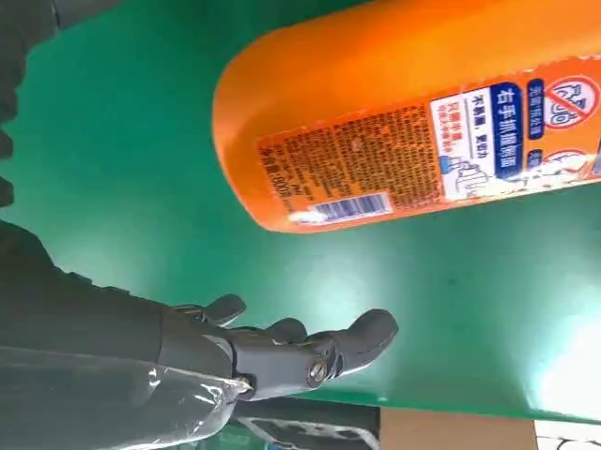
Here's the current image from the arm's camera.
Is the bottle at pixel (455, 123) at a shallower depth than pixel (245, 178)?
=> yep
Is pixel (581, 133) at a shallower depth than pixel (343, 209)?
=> yep
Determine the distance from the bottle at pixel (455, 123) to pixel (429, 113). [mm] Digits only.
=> 9
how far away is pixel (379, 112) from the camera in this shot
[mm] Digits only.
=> 133
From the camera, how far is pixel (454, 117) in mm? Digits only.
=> 132
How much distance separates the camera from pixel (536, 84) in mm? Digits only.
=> 124
